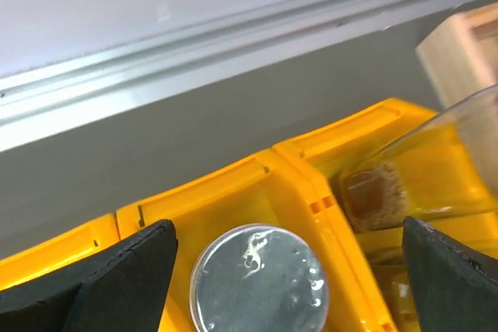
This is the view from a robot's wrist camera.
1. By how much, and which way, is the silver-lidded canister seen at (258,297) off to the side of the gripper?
1.2 centimeters to the left
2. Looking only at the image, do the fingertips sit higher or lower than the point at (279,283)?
higher
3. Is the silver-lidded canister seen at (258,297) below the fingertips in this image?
yes
